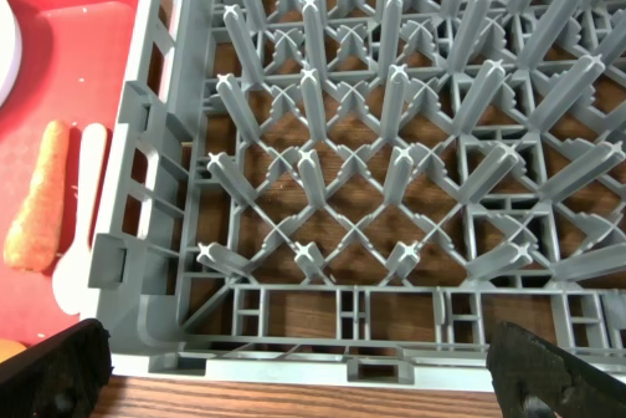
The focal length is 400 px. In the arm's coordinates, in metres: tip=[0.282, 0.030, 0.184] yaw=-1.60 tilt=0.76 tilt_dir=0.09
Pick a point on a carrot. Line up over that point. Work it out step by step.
Carrot: pixel (39, 213)
Spot straight below the gripper: (329, 333)
Gap right in the image ≈ -0.220 m
Gap up in the image ≈ 0.084 m
Image right, in the arm's axes = (cos(yaw), sin(yaw)) = (cos(-1.60), sin(-1.60)) = (-0.029, -1.000)
Image up, in the arm's axes = (-sin(yaw), cos(yaw)) = (1.000, -0.029)
Move = gap right × image right + gap up × image up = -0.220 × (-0.029, -1.000) + 0.084 × (1.000, -0.029) = (0.090, 0.218) m
Target = tip + move = (0.282, 0.030) + (0.090, 0.218) = (0.372, 0.248) m
Distance to move = √(0.090² + 0.218²) = 0.236 m
Lined up before moving (within 0.02 m)? 0.236 ≥ 0.02, so no
